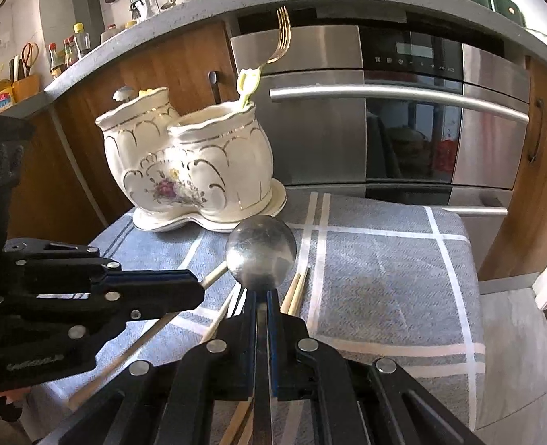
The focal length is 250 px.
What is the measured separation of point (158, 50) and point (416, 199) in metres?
0.55

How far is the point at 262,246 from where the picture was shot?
0.14 m

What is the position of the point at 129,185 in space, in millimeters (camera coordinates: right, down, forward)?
(-140, -38, 211)

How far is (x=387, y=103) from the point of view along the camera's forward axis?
0.34 metres

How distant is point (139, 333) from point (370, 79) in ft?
1.45

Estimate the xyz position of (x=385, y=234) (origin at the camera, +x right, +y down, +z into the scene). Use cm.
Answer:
(10.6, 1.0, 21.6)

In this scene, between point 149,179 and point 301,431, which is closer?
point 301,431

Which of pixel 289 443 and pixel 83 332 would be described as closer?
pixel 83 332

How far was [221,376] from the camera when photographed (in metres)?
0.07

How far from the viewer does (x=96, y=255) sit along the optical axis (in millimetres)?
125

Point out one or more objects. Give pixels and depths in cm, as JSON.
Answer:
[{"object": "steel oven", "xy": [402, 114], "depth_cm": 34.8}, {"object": "metal spoon", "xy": [262, 251], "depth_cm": 13.5}]

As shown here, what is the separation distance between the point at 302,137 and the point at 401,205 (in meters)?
0.22

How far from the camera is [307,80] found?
1.122 feet

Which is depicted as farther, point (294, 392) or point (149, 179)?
point (149, 179)

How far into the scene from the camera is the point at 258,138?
0.667 ft

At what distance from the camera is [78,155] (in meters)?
0.46

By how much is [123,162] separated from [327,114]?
1.023 ft

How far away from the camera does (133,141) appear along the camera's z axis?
189 millimetres
